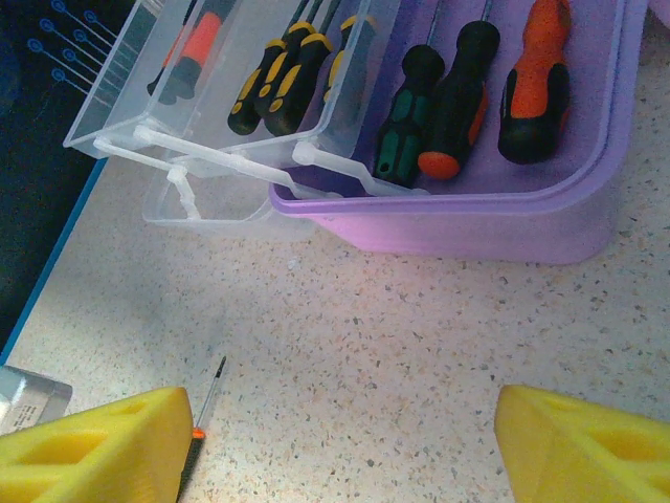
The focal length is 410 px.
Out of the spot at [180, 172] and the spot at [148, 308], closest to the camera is the spot at [180, 172].
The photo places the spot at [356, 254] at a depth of 25.6 cm.
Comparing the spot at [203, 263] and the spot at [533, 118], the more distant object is the spot at [203, 263].
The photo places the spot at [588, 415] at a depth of 7.4 cm.
